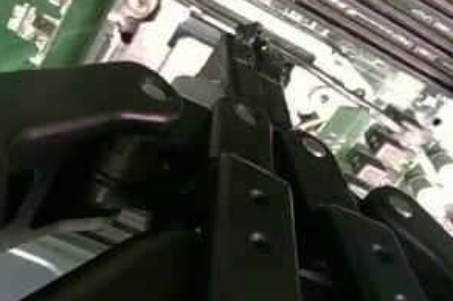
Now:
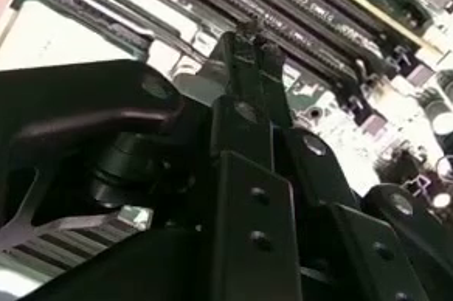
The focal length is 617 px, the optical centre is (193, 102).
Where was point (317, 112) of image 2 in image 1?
[439, 120]
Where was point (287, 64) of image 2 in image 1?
[414, 77]
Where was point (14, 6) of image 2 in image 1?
[170, 44]
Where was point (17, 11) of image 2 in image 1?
[172, 48]
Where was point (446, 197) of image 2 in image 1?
out of view
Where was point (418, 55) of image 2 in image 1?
out of view
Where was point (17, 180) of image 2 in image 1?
on the gripper
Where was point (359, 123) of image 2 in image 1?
out of view
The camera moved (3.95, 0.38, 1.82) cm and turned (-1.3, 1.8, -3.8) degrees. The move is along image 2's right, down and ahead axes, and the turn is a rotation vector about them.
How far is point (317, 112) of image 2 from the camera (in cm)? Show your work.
In image 1: (439, 120)
Lens distortion: small
Without the rotation = (439, 120) rotated by (1.3, -1.8, 3.8) degrees = (415, 121)
Parallax in x = 415 - 317 = 98 px
Pixels from centre = 415 - 193 = 222 px
Depth = (focal length * move right - pixels from centre * move ahead) / parallax = (617 * 3.95 - 222 * 1.82) / 98 = (2437.15 - 404.04) / 98 = 2033.11 / 98 = 20.7 cm
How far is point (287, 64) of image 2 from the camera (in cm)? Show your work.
In image 1: (414, 77)
Lens distortion: small
Without the rotation = (414, 77) rotated by (1.3, -1.8, 3.8) degrees = (394, 77)
Parallax in x = 394 - 287 = 107 px
Pixels from centre = 394 - 193 = 201 px
Depth = (focal length * move right - pixels from centre * move ahead) / parallax = (617 * 3.95 - 201 * 1.82) / 107 = (2437.15 - 365.82) / 107 = 2071.33 / 107 = 19.4 cm
